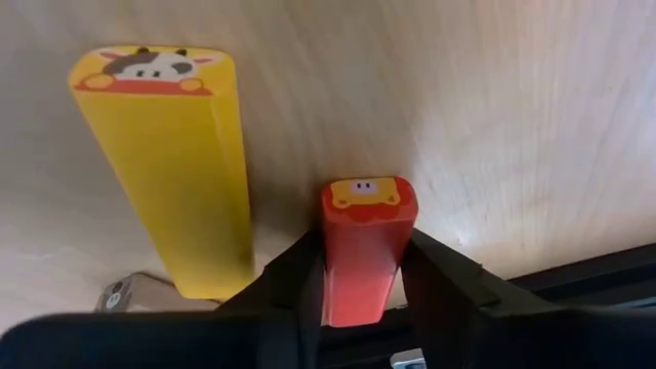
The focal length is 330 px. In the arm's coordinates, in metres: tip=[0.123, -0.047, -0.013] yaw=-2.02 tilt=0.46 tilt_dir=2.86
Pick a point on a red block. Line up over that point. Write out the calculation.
Red block: pixel (364, 231)
Spot straight below the gripper: (361, 242)
Gap right in the image ~ -0.002 m
Gap up in the image ~ 0.023 m
Image right, in the arm's axes = (cos(yaw), sin(yaw)) = (cos(-2.02), sin(-2.02)) = (-0.434, -0.901)
Image up, in the arm's axes = (-sin(yaw), cos(yaw)) = (0.901, -0.434)
Move = gap right * image right + gap up * image up = -0.002 * (-0.434, -0.901) + 0.023 * (0.901, -0.434) = (0.022, -0.008) m
New position = tip + move = (0.123, -0.047) + (0.022, -0.008) = (0.145, -0.055) m
Length of the move = sqrt(0.022**2 + (-0.008)**2) = 0.023 m
Lined up to begin with (within 0.02 m)? 0.023 >= 0.02, so no
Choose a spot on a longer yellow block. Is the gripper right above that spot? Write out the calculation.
Longer yellow block: pixel (174, 164)
Spot straight below the gripper: (361, 242)
Gap right in the image ~ -0.042 m
Gap up in the image ~ 0.048 m
Image right, in the arm's axes = (cos(yaw), sin(yaw)) = (cos(-2.02), sin(-2.02)) = (-0.434, -0.901)
Image up, in the arm's axes = (-sin(yaw), cos(yaw)) = (0.901, -0.434)
Move = gap right * image right + gap up * image up = -0.042 * (-0.434, -0.901) + 0.048 * (0.901, -0.434) = (0.061, 0.017) m
New position = tip + move = (0.123, -0.047) + (0.061, 0.017) = (0.184, -0.030) m
Length of the move = sqrt(0.061**2 + 0.017**2) = 0.063 m
Lined up (within 0.02 m)? 0.063 >= 0.02, so no
